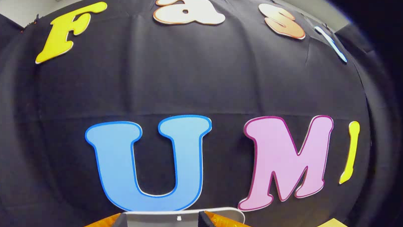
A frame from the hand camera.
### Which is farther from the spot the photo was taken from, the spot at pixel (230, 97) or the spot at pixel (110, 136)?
the spot at pixel (230, 97)

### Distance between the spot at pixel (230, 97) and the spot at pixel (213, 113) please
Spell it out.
seven centimetres

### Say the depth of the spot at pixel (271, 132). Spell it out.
forty-one centimetres

